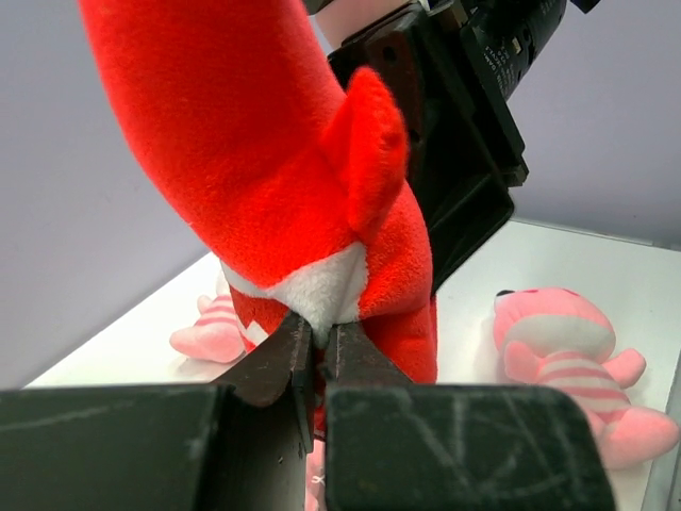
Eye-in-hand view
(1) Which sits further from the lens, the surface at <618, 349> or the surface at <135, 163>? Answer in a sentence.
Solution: It's the surface at <135, 163>.
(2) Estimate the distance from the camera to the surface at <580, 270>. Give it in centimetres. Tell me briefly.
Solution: Roughly 54.0cm.
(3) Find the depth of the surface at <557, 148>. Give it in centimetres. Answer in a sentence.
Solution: It's about 60.4cm away.
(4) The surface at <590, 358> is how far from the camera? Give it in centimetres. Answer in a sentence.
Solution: That's 37.1cm.
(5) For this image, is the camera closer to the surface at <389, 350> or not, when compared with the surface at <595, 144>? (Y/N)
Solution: Y
